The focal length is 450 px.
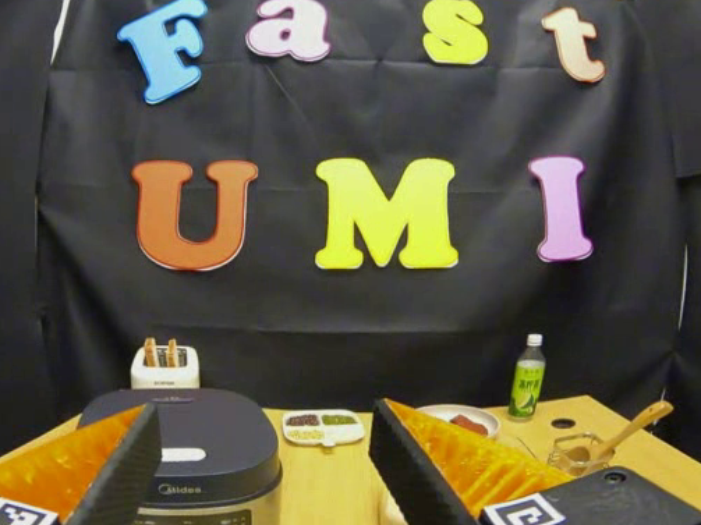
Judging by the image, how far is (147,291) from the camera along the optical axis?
38.33 inches

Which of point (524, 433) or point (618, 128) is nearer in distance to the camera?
point (524, 433)

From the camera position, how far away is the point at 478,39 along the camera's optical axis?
1027mm

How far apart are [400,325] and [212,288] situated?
44.8 centimetres

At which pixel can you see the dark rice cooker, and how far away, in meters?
(205, 485), 0.332 meters

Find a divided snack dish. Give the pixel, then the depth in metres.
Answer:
[322,429], 0.798 metres

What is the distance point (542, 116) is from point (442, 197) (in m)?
0.374

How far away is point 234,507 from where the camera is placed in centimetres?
35.8

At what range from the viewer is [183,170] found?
988 mm

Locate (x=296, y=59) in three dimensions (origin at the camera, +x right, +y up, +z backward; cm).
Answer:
(-12.3, 58.2, -100.9)

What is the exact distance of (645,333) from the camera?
893 millimetres

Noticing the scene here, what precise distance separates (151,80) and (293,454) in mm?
1046

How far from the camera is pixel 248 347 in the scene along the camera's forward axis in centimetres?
100.1

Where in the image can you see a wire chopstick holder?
(579, 449)

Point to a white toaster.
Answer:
(166, 364)

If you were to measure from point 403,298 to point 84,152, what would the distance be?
89.9 centimetres

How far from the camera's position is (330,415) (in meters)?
0.873

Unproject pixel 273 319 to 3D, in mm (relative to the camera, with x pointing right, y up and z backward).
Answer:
(-174, -152, -1009)

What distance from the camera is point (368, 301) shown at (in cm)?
103.1

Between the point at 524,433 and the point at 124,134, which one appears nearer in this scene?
the point at 524,433

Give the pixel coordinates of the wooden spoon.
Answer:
(632, 428)
